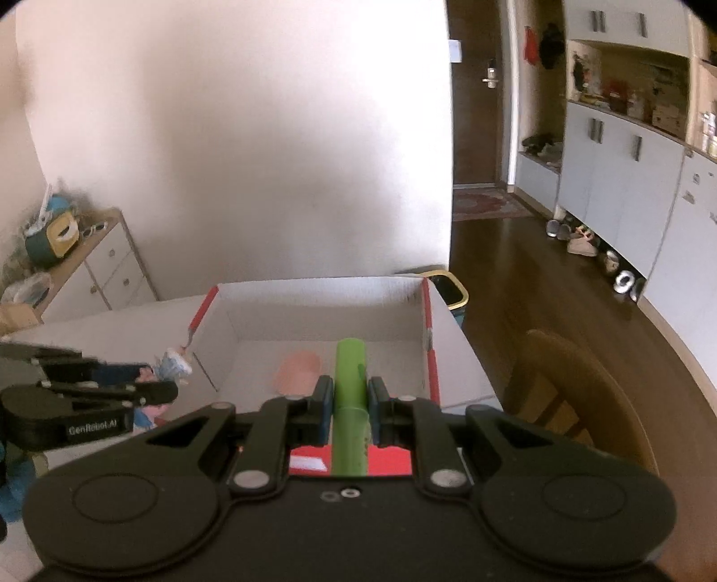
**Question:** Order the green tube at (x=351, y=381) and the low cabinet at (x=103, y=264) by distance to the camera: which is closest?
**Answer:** the green tube

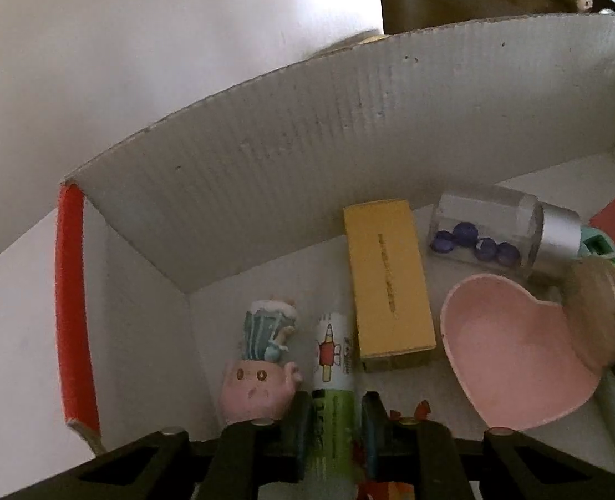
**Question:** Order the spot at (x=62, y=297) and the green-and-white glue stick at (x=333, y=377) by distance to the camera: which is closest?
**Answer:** the spot at (x=62, y=297)

